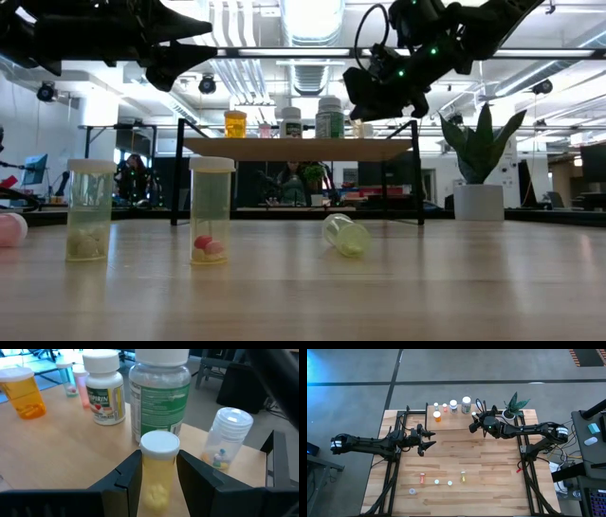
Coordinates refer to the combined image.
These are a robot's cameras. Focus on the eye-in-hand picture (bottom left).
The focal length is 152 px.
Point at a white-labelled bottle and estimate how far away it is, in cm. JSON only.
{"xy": [107, 388], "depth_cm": 18.9}
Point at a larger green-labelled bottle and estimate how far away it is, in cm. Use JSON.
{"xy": [159, 395], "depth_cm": 13.8}
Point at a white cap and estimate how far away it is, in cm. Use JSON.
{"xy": [160, 442], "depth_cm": 10.2}
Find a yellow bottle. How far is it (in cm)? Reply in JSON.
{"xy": [159, 475], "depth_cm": 10.9}
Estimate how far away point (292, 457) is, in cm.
151.1
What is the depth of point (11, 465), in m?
0.16
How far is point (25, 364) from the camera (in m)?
3.43
